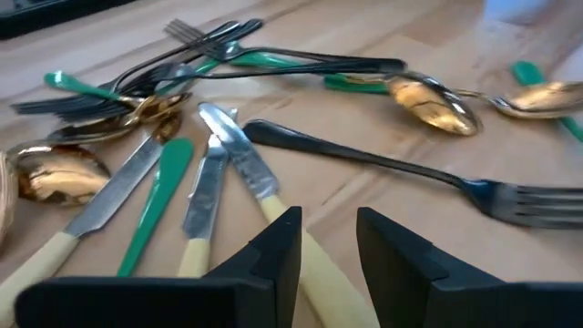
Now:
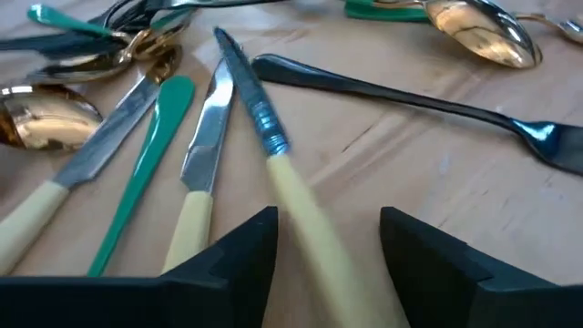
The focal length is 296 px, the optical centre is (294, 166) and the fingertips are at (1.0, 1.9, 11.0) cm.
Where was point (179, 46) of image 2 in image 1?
[180, 112]
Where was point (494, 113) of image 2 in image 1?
[444, 173]
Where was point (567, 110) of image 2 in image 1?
[502, 171]
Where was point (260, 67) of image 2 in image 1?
[250, 131]
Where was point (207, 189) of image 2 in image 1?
[205, 237]
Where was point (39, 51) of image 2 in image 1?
[55, 113]
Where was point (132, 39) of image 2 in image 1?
[139, 104]
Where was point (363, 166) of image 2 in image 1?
[339, 217]
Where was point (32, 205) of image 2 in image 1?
[45, 253]
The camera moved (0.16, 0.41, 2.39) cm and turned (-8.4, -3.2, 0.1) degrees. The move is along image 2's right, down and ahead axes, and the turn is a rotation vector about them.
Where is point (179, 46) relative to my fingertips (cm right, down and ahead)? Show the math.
Match in image 1: (180, 112)
Lens distortion: small, but the parallax is too slight for a reliable depth
Estimated depth ≈ 18.7 cm
Right of the camera = (x − centre x) × depth ÷ focal length = (179 − 294) × 18.7 ÷ 296 = -7.3 cm
Down from the camera = (y − centre y) × depth ÷ focal length = (46 − 166) × 18.7 ÷ 296 = -7.6 cm
From the fingertips = (right, down, depth) − fingertips = (-7.3, -7.6, 18.7) − (1.0, 1.9, 11.0) = (-8.3, -9.5, 7.7) cm
Between the fingers? no
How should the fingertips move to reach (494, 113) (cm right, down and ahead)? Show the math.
Match in image 1: (444, 173)
Lens distortion: small
Corrected for the turn = (444, 173) rotated by (8.4, 3.2, -0.1) degrees = (467, 129)
Parallax in x = 467 − 494 = -27 px
Pixels from centre = 467 − 294 = 173 px
Depth = (focal length × move right − pixels from centre × move ahead) ÷ parallax = (296 × 0.16 − 173 × 2.39) ÷ (-27) = (47.36 − 413.47) ÷ (-27) = -366.11 ÷ (-27) = 13.6 cm
Right of the camera = (x − centre x) × depth ÷ focal length = (494 − 294) × 13.6 ÷ 296 = 9.2 cm
Down from the camera = (y − centre y) × depth ÷ focal length = (113 − 166) × 13.6 ÷ 296 = -2.4 cm
From the fingertips = (right, down, depth) − fingertips = (9.2, -2.4, 13.6) − (1.0, 1.9, 11.0) = (8.2, -4.3, 2.6) cm
Between the fingers? no
